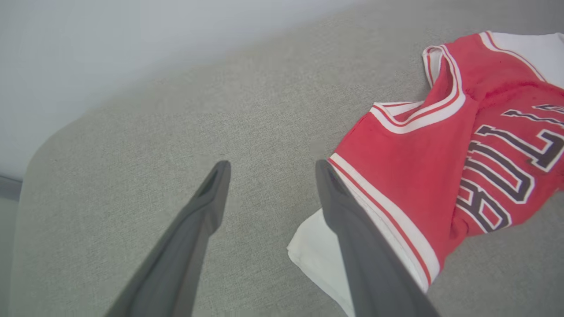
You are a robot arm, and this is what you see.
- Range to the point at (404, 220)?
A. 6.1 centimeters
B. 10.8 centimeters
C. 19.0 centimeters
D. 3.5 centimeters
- C
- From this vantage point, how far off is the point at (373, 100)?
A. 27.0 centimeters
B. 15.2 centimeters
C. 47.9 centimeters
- A
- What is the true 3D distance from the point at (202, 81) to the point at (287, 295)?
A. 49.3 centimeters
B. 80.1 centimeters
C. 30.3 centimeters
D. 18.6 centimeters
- C
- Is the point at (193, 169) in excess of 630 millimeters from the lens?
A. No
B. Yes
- A
